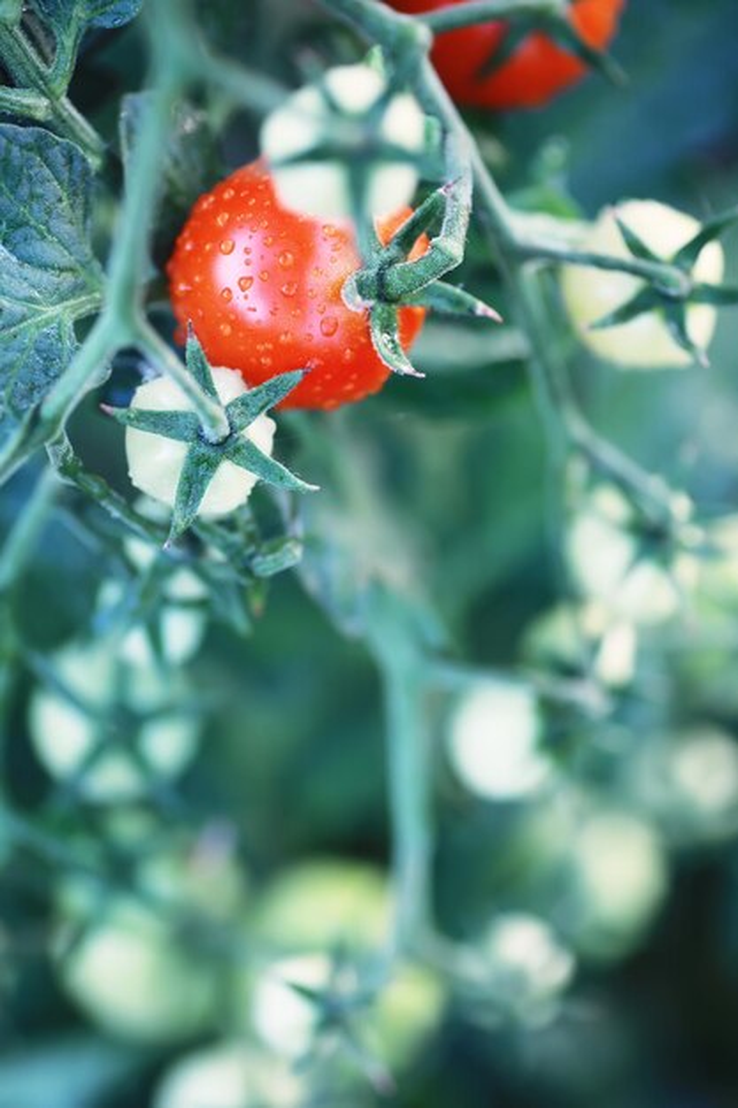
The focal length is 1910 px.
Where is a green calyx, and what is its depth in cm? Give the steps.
Location: (222, 450)
Endpoints: (184, 457), (303, 376)
Apparent size = √((303 − 184)² + (457 − 376)²) = 144 px
Real size ≈ 1.4 cm
Distance from the camera = focal length × real size ÷ apparent size = 1910 × 1.4 ÷ 144 = 18.6 cm
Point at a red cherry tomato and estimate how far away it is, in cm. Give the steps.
Location: (278, 292)
Endpoints: (193, 207), (376, 390)
Apparent size = √((376 − 193)² + (390 − 207)²) = 259 px
Real size ≈ 2.6 cm
Distance from the camera = focal length × real size ÷ apparent size = 1910 × 2.6 ÷ 259 = 19.2 cm
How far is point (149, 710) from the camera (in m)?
0.264
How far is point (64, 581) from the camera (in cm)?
24.9
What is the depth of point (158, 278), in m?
0.201
